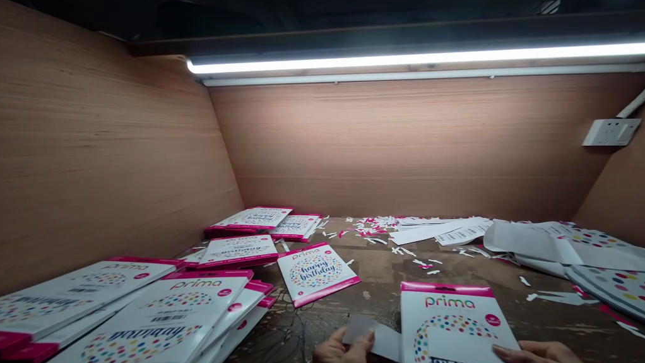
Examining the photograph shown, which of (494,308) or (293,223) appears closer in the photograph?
(494,308)

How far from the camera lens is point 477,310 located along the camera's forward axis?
226mm

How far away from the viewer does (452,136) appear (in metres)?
0.551

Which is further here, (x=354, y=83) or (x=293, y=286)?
(x=354, y=83)

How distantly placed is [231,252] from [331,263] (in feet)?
0.729

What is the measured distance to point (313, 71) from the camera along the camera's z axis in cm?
56.6

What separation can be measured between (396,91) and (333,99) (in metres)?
0.177

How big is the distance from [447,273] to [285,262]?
1.238 ft

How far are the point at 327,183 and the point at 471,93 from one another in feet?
1.784

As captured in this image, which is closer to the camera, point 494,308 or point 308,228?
point 494,308

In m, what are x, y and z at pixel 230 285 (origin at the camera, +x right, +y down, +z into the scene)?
(-0.149, 0.227, 0.336)

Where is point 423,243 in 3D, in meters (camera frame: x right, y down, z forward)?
(0.284, 0.233, 0.500)

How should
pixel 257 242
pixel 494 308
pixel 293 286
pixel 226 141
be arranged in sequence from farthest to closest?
pixel 226 141
pixel 257 242
pixel 293 286
pixel 494 308

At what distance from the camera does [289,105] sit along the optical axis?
649 millimetres

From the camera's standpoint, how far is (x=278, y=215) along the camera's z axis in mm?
683

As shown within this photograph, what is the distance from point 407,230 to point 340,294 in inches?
13.23

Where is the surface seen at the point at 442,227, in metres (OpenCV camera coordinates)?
(0.388, 0.195, 0.571)

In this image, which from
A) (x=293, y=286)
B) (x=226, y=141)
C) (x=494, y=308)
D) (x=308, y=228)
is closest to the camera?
(x=494, y=308)

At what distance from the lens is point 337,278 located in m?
0.398

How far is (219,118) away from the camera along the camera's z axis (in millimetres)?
714

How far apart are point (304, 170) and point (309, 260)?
39.2cm

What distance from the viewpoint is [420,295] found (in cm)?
26.7

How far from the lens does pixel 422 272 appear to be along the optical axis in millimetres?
385
